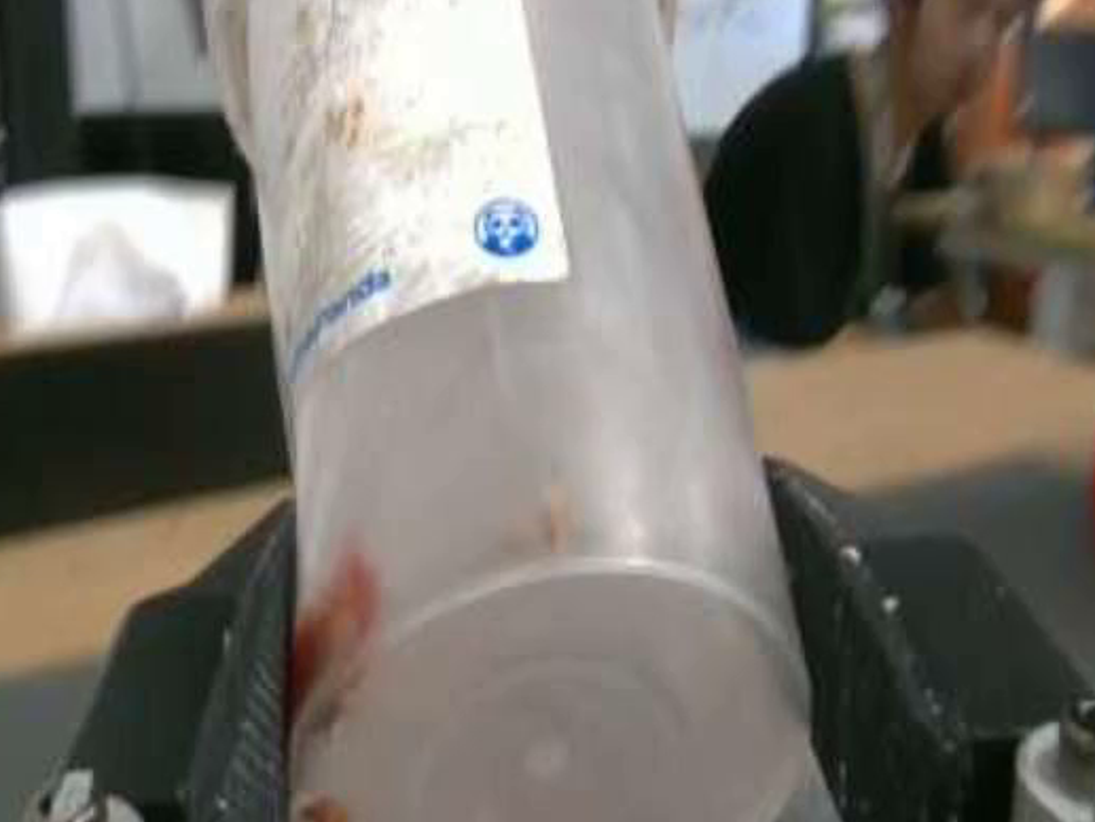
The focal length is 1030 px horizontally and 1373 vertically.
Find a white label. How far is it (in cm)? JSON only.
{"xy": [418, 168], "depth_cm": 10.9}
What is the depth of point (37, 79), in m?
0.72
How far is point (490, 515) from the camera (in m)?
0.09
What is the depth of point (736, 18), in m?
2.83
